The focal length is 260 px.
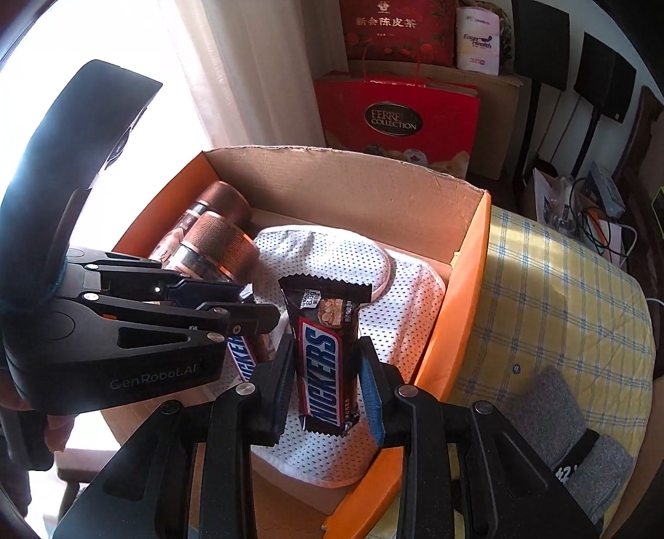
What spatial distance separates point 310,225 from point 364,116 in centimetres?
33.0

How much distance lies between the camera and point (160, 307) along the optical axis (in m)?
0.087

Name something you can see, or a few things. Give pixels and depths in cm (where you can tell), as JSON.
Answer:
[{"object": "white mesh cloth", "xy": [399, 299]}, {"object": "red Ferrero gift bag", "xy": [399, 120], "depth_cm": 41.5}, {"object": "yellow checked cloth", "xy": [552, 290]}, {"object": "orange cardboard box", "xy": [465, 265]}]

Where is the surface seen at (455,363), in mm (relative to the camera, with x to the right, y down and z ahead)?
(52, 35, 88)

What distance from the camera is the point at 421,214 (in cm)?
18.5

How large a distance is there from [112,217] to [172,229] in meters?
0.122

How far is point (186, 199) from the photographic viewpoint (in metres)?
0.253

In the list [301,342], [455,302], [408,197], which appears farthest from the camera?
[408,197]

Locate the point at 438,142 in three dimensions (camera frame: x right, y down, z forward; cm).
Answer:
(22.2, -25.9, 41.6)

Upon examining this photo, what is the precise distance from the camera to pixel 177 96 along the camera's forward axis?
0.207 meters

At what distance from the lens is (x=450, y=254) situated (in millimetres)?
199

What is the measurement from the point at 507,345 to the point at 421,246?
0.117 meters

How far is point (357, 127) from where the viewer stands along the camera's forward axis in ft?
1.538

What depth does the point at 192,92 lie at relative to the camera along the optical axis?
197mm

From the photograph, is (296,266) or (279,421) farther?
(296,266)

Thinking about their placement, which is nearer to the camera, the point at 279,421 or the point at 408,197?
the point at 279,421

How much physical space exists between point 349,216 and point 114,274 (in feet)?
0.645

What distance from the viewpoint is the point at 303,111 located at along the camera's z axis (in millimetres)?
355
